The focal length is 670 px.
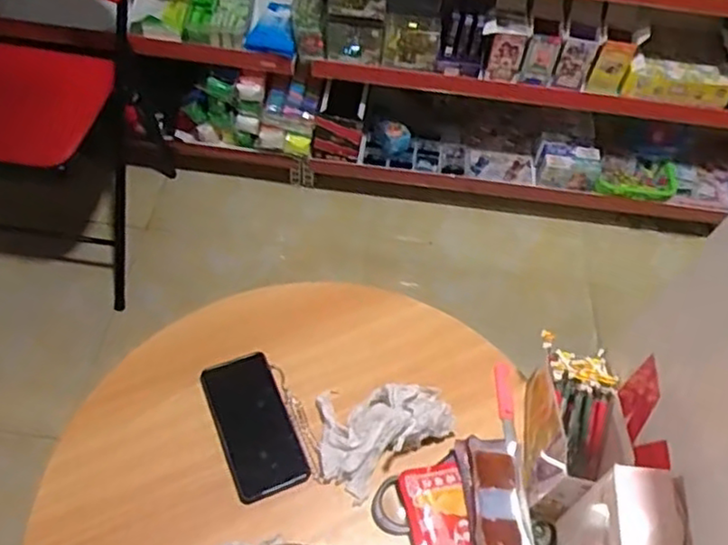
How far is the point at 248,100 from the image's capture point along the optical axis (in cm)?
164.5

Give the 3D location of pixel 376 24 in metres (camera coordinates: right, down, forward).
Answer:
(0.027, -0.550, 1.495)

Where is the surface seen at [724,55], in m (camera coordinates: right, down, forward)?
(0.803, -0.483, 1.499)

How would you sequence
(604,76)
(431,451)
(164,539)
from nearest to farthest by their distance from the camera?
(164,539) → (431,451) → (604,76)

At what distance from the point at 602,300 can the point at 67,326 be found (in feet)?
4.198

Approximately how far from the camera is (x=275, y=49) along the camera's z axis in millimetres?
1631

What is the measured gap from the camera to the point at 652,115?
1.659m

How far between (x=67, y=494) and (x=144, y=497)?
0.075 m

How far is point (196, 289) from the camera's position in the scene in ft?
5.538

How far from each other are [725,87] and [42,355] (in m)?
1.623

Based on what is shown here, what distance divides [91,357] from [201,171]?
57.5 cm

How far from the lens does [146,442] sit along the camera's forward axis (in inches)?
28.24

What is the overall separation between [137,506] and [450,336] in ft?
1.323

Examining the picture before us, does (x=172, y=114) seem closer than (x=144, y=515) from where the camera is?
No

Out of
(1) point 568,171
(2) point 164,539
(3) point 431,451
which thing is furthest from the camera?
(1) point 568,171

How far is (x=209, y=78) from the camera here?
162.3 centimetres

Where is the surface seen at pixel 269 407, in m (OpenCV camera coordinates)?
(-0.105, 0.151, 0.752)

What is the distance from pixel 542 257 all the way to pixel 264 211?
29.17 inches

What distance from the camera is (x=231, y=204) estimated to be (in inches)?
70.08

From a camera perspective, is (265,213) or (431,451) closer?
(431,451)

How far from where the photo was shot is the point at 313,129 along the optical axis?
5.482ft

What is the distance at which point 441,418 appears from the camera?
729 mm

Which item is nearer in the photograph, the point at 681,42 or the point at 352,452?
the point at 352,452
